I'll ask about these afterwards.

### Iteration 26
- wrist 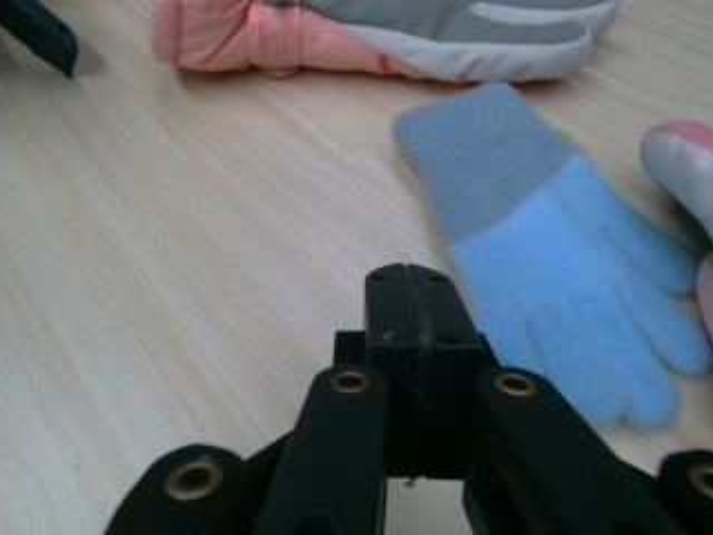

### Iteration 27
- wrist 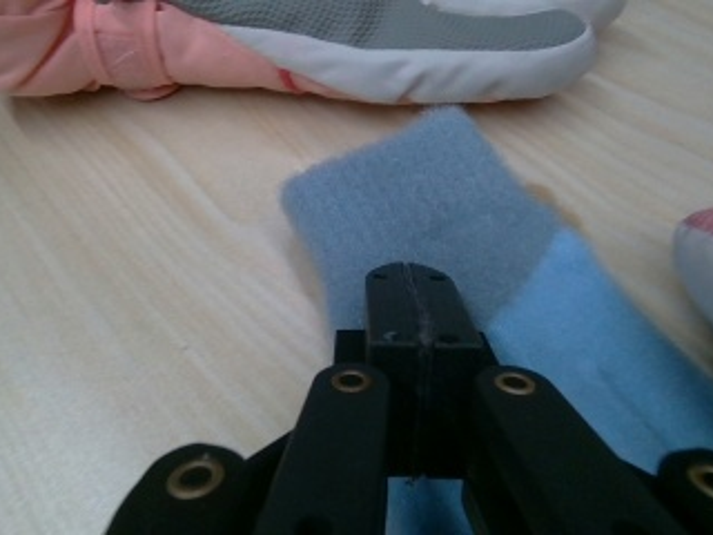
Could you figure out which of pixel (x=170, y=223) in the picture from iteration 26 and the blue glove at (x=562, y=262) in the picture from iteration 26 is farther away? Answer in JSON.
{"result": "pixel (x=170, y=223) in the picture from iteration 26"}

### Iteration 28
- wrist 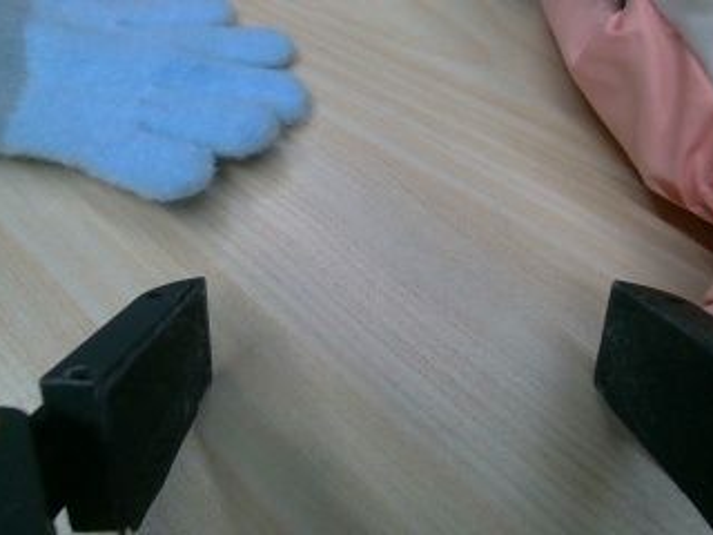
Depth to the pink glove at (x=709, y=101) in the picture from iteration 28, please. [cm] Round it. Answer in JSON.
{"result_cm": 9}

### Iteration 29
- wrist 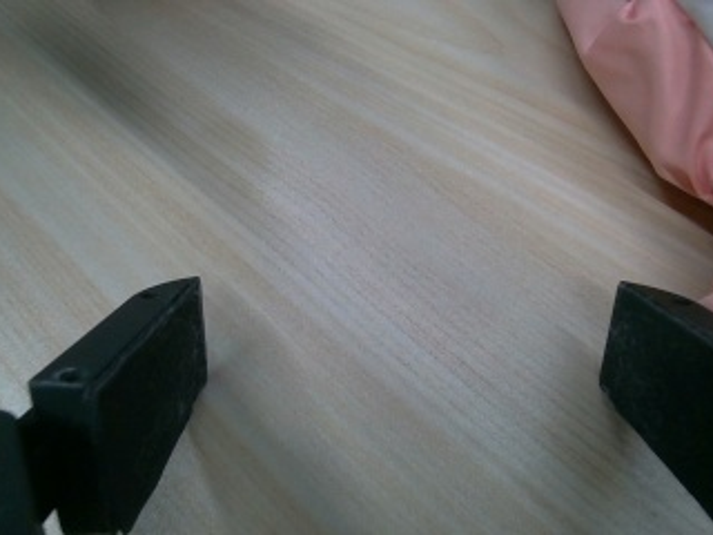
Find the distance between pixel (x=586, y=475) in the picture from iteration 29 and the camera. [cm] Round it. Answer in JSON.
{"result_cm": 9}

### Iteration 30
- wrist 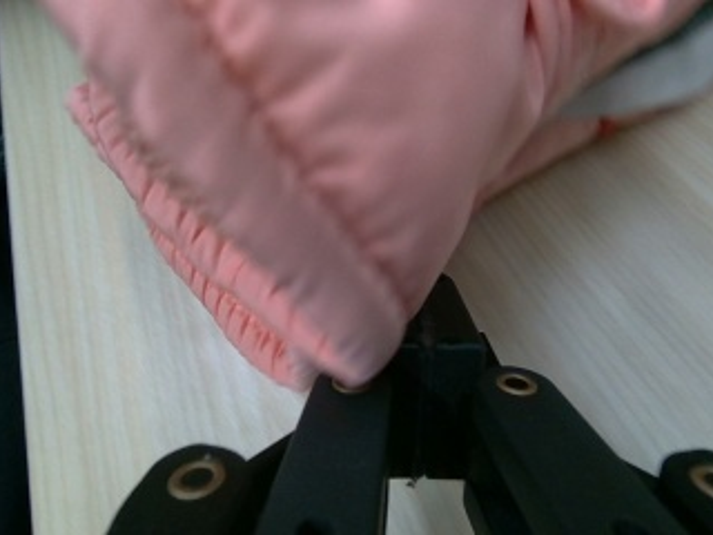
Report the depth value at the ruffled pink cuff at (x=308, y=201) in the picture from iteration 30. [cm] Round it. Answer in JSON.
{"result_cm": 7}
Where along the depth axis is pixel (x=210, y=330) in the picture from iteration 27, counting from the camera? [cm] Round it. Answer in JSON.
{"result_cm": 12}
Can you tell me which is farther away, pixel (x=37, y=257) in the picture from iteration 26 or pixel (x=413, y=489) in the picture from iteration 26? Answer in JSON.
{"result": "pixel (x=37, y=257) in the picture from iteration 26"}
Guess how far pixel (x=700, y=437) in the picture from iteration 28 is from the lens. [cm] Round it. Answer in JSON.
{"result_cm": 6}
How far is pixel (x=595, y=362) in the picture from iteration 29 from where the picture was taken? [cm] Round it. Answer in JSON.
{"result_cm": 10}
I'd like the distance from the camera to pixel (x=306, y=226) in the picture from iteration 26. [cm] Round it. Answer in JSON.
{"result_cm": 18}
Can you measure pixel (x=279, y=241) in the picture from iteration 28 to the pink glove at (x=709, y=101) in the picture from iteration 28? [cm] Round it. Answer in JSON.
{"result_cm": 10}
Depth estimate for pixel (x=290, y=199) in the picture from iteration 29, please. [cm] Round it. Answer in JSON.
{"result_cm": 12}
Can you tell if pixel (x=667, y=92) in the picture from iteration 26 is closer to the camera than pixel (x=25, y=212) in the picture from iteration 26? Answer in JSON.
{"result": false}
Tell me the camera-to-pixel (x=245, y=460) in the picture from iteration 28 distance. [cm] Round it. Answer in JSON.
{"result_cm": 9}
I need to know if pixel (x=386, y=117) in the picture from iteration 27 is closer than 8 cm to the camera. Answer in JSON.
{"result": false}
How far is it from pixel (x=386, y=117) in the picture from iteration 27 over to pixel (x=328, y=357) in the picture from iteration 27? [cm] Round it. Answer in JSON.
{"result_cm": 8}
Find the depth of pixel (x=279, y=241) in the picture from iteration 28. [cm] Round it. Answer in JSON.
{"result_cm": 12}
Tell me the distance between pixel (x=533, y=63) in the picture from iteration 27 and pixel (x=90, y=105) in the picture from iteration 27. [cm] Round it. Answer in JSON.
{"result_cm": 14}
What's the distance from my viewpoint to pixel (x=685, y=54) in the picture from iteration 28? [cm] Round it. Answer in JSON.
{"result_cm": 10}
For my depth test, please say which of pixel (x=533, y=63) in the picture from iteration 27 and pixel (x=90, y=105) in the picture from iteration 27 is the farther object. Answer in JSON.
{"result": "pixel (x=90, y=105) in the picture from iteration 27"}
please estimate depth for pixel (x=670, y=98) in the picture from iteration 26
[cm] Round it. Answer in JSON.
{"result_cm": 21}
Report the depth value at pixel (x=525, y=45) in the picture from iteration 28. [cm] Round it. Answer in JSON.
{"result_cm": 15}
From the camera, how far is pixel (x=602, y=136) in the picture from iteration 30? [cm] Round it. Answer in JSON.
{"result_cm": 13}
